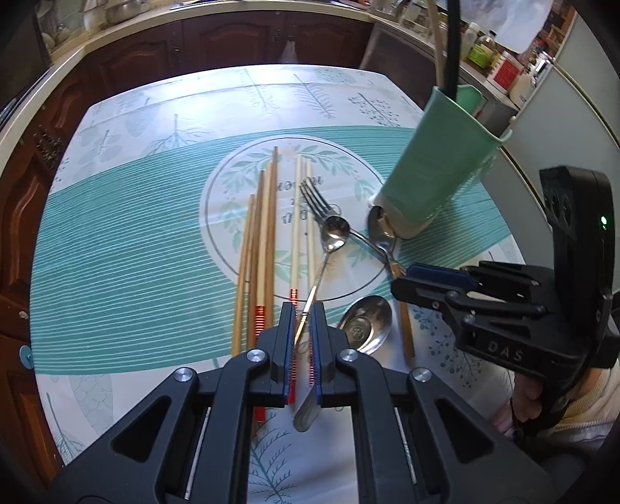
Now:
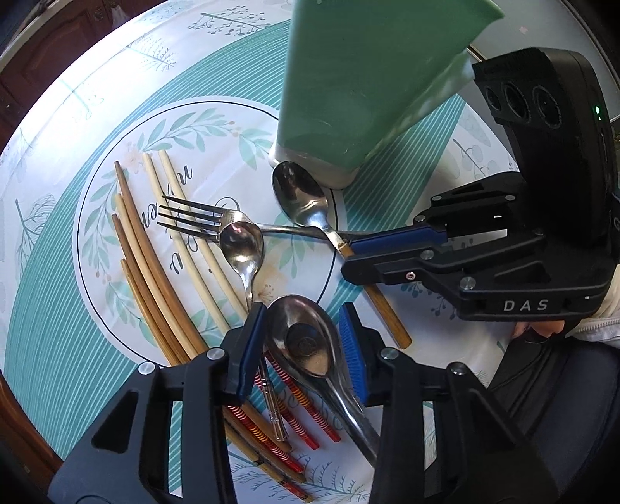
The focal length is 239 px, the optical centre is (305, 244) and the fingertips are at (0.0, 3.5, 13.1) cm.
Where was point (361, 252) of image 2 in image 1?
[411, 275]
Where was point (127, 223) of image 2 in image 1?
[269, 180]
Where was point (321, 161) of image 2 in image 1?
[399, 212]
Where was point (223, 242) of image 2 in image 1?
[326, 222]
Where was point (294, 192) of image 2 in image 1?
[379, 223]
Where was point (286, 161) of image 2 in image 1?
[380, 206]
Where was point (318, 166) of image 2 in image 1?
[396, 216]
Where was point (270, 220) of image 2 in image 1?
[357, 229]
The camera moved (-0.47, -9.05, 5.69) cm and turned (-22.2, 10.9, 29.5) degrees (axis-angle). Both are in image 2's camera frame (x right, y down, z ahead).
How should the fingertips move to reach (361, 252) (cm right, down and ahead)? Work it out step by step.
Match in image 1: (411, 275)
Lens distortion: small
Without the rotation = (411, 275) rotated by (22.2, -10.9, -29.5) degrees = (344, 140)
Disparity in y = 140 - 252 = -112 px
Pixels from centre = 140 - 244 = -104 px
Depth = (focal length * move down - pixels from centre * move ahead) / disparity = (239 * (-9.05) - (-104) * 5.69) / (-112) = (-2162.95 - (-591.76)) / (-112) = -1571.19 / (-112) = 14.0 cm
Right of the camera = (x - centre x) * depth / focal length = (361 - 305) * 14.0 / 239 = 3.3 cm
Down from the camera = (y - centre y) * depth / focal length = (252 - 244) * 14.0 / 239 = 0.5 cm
Offset = (right, down, depth) - fingertips = (3.3, 0.5, 14.0) - (0.0, 3.5, 13.1) = (3.3, -3.0, 0.9) cm
If I closed now, would that point be between the fingertips? no
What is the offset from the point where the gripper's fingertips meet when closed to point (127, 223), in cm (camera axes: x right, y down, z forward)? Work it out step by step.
Match in image 1: (269, 180)
Lens distortion: noticeable, but triangulation still works here
Without the rotation = (269, 180) rotated by (22.2, -10.9, -29.5) degrees = (148, 108)
Disparity in y = 108 - 223 = -115 px
Pixels from centre = 108 - 244 = -136 px
Depth = (focal length * move down - pixels from centre * move ahead) / disparity = (239 * (-9.05) - (-136) * 5.69) / (-115) = (-2162.95 - (-773.84)) / (-115) = -1389.11 / (-115) = 12.1 cm
Right of the camera ~ -11.4 cm
Down from the camera ~ -1.3 cm
Offset = (right, down, depth) - fingertips = (-11.4, -1.3, 12.1) - (0.0, 3.5, 13.1) = (-11.4, -4.8, -1.0) cm
If I closed now, would that point be between the fingertips? no
